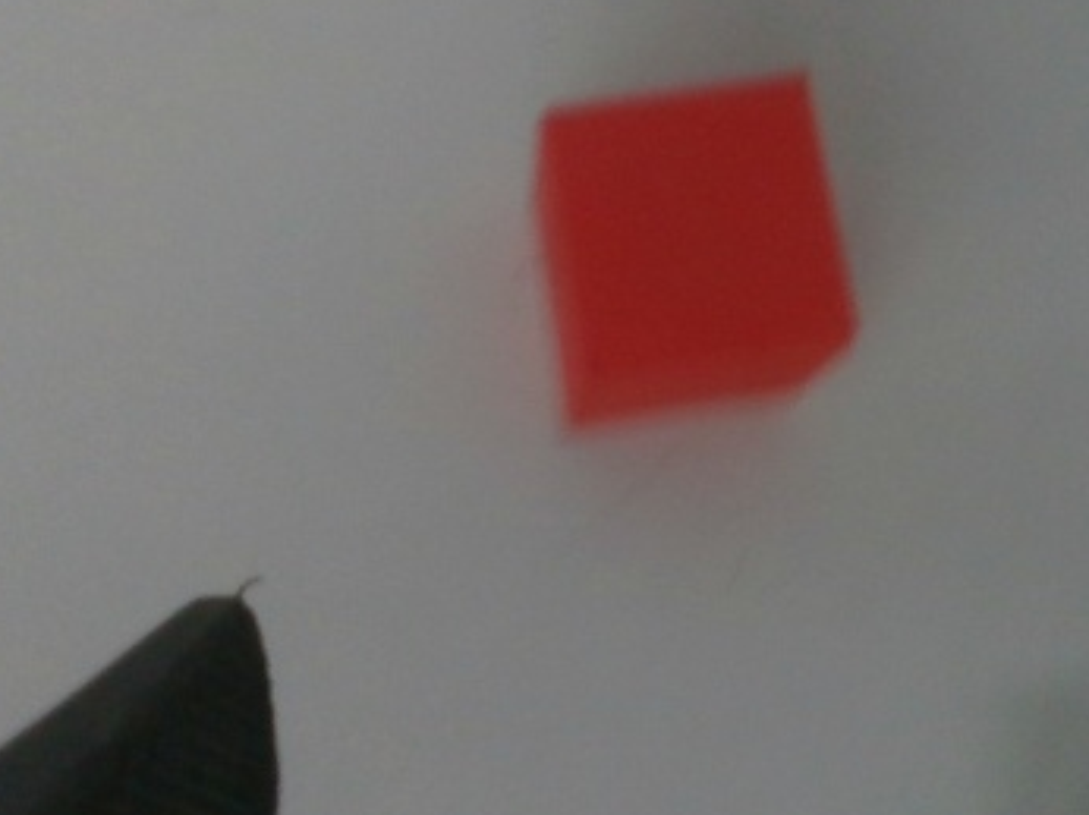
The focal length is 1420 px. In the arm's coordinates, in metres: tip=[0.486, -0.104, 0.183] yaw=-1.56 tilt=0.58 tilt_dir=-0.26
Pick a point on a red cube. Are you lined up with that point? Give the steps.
Red cube: pixel (700, 284)
Where the gripper would land: (546, 643)
Offset right in the picture ≈ 0.024 m
Offset up in the picture ≈ 0.062 m
Picture right, in the arm's axes = (cos(yaw), sin(yaw)) = (cos(-1.56), sin(-1.56)) = (0.011, -1.000)
Picture up, in the arm's axes = (-sin(yaw), cos(yaw)) = (1.000, 0.011)
Move = offset right * picture right + offset up * picture up = 0.024 * (0.011, -1.000) + 0.062 * (1.000, 0.011) = (0.062, -0.023) m
New position = tip + move = (0.486, -0.104) + (0.062, -0.023) = (0.548, -0.127) m
Distance to move = sqrt(0.062^2 + (-0.023)^2) = 0.066 m
Lined up (within 0.02 m)? 0.066 >= 0.02, so no
